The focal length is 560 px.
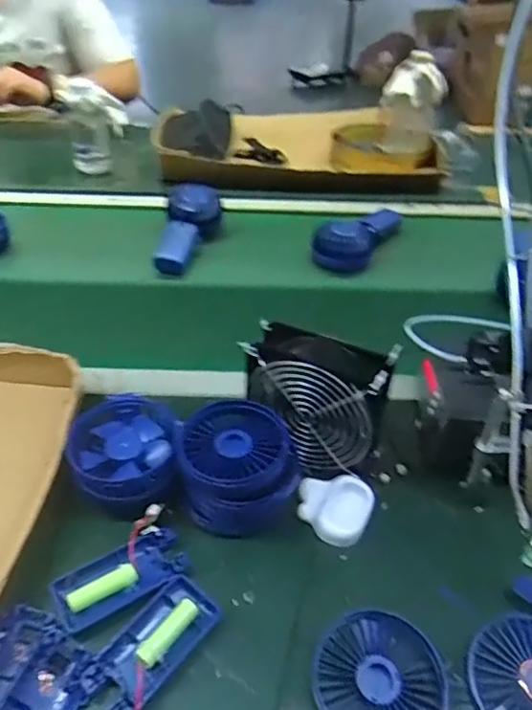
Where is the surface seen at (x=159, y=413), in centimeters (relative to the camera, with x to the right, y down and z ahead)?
(-9.6, 5.3, 50.2)

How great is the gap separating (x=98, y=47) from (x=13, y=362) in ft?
3.205

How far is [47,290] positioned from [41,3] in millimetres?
726

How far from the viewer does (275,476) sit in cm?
43.5

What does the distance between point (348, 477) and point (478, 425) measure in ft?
0.387

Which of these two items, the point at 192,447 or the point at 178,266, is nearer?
the point at 192,447

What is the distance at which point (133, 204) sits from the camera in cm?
85.9

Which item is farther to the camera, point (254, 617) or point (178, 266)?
point (178, 266)

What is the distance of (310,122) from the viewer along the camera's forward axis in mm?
1077

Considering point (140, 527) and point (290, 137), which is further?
point (290, 137)

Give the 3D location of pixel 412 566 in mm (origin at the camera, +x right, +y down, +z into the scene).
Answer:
(118, 170, 447)

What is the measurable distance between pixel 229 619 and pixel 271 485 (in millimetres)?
100

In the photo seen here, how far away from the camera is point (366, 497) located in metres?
0.477

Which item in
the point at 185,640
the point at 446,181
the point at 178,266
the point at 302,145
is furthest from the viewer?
the point at 302,145

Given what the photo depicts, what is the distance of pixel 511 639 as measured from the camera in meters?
0.372

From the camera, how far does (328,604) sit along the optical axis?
0.417m

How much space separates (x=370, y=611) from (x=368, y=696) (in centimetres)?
5.4

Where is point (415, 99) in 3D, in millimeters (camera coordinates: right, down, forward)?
(253, -431, 943)

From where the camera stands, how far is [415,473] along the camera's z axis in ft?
1.671

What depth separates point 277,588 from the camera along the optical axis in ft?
1.400

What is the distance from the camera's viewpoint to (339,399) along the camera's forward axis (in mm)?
453

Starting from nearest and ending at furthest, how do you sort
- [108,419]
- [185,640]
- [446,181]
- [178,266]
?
[185,640]
[108,419]
[178,266]
[446,181]

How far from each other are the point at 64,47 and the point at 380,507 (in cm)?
119.8
